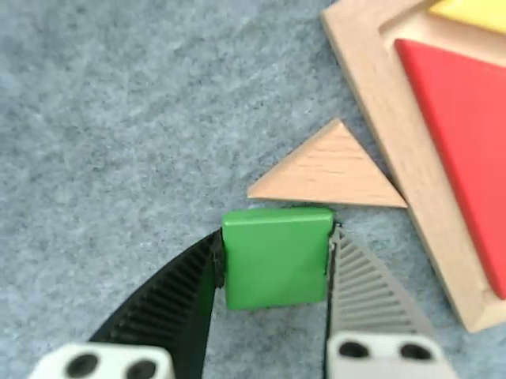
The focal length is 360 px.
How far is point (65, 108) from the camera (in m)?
0.10
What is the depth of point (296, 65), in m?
0.10
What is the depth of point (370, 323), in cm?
8.2
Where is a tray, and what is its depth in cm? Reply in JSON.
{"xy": [379, 103], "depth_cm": 9.4}
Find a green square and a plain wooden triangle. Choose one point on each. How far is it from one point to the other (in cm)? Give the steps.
Green square: pixel (277, 257), depth ≈ 11.7 cm
Plain wooden triangle: pixel (327, 170), depth ≈ 10.2 cm
Offset across the image ≈ 3.1 cm
Depth offset = 11.7 - 10.2 = 1.5 cm
Straight-line distance = sqrt(offset across the image^2 + depth offset^2) = sqrt(3.1^2 + 1.5^2) = 3.4 cm
